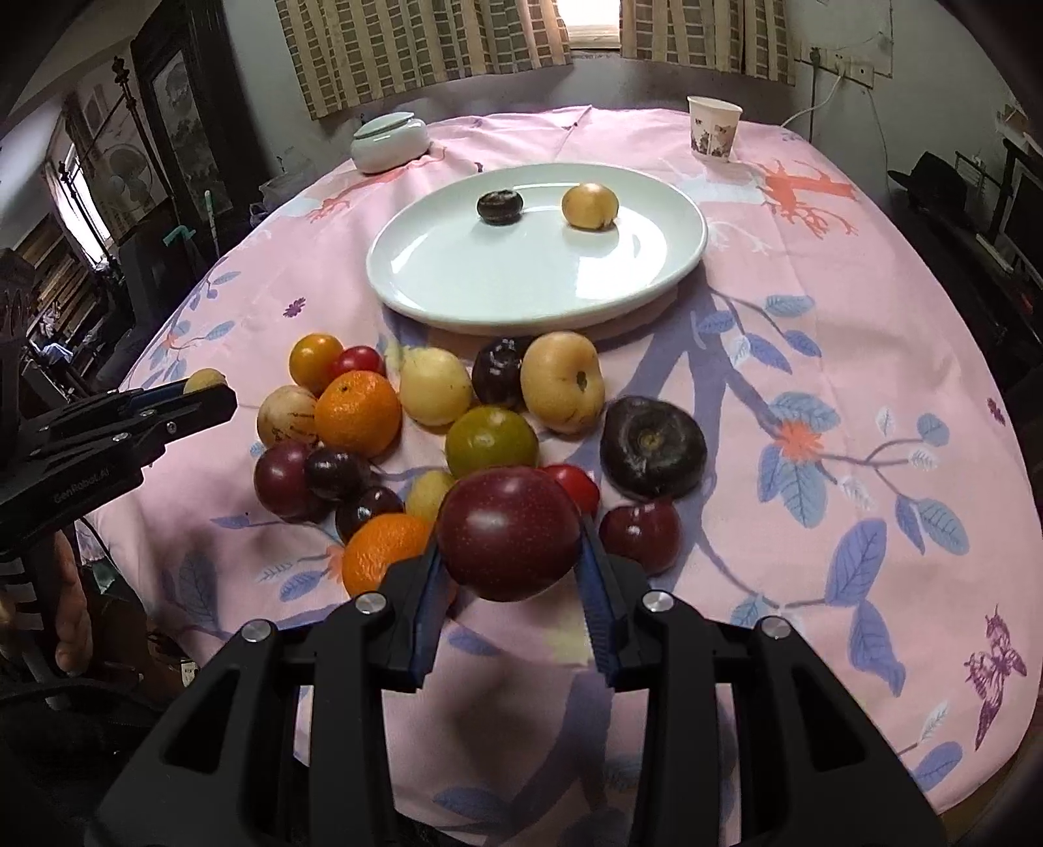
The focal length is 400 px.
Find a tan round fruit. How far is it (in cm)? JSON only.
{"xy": [562, 386], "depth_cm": 17.2}
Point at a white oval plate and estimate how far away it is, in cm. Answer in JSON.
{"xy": [454, 272], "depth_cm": 28.5}
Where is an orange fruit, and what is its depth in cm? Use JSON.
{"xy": [356, 413], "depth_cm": 18.1}
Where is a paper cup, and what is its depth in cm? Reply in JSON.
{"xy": [715, 118], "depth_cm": 33.4}
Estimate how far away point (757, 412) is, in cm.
17.9
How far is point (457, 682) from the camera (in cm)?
11.8
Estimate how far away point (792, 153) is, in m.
0.38
